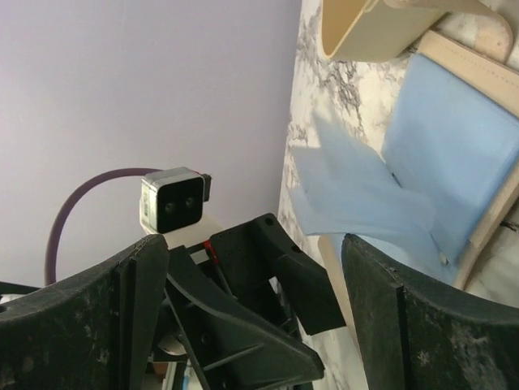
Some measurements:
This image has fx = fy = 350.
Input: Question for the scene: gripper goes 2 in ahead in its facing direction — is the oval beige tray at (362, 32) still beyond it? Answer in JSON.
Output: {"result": true}
